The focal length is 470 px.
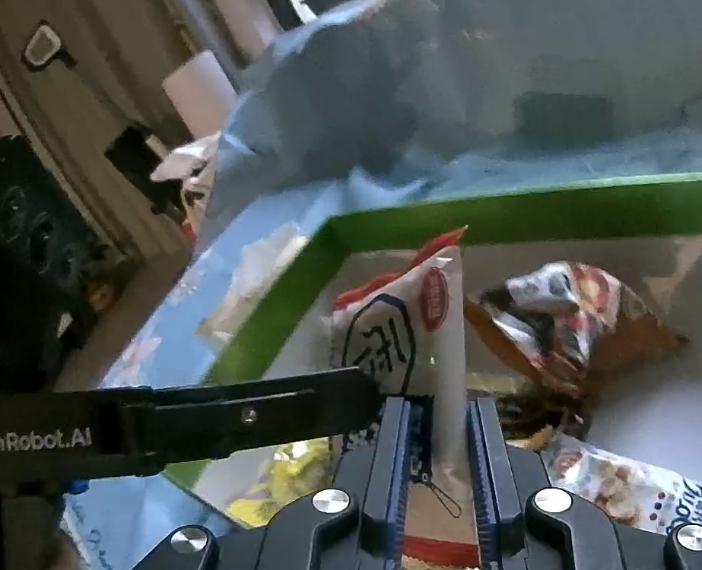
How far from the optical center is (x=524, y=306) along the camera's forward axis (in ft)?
0.607

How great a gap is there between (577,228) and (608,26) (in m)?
0.255

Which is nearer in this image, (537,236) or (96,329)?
(537,236)

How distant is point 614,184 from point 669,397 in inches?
4.14

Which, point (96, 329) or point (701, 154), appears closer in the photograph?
point (701, 154)

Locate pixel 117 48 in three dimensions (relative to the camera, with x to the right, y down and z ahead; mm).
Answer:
(-829, -785, 1311)

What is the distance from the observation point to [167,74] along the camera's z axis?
1.305 metres

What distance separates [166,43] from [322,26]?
2.993 ft

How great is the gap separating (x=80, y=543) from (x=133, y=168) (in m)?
1.211

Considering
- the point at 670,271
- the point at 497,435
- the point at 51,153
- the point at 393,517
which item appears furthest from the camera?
the point at 51,153

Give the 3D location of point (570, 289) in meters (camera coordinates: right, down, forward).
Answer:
(0.088, 0.002, 0.175)

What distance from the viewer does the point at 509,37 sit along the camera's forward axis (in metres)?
0.401

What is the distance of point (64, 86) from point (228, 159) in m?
1.558

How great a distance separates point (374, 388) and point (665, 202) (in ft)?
0.536

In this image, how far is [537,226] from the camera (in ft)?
0.773

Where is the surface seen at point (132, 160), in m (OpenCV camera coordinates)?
(-0.674, -0.368, 1.283)

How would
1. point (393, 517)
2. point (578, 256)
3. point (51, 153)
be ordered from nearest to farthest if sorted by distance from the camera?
point (393, 517), point (578, 256), point (51, 153)

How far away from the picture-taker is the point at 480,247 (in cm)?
26.7

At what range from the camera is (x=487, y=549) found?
0.227 feet

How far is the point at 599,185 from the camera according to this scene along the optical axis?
0.201 metres

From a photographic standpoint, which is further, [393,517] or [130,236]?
[130,236]

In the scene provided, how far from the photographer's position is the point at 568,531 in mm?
64

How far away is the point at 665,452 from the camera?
0.154 m
